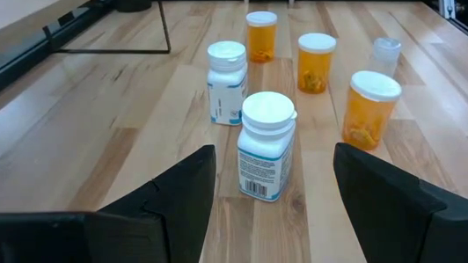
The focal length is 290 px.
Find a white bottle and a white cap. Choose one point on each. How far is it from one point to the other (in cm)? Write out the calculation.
White bottle: at (266, 140), depth ~ 20.8 cm
White cap: at (375, 86), depth ~ 25.7 cm
Gap in the image plane ~ 11.1 cm
Depth gap = 25.7 - 20.8 = 4.9 cm
Total distance = sqrt(gap in the image plane**2 + depth gap**2) = sqrt(11.1**2 + 4.9**2) = 12.1 cm
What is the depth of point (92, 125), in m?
0.329
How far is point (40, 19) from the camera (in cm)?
20.4
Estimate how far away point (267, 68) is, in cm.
42.9
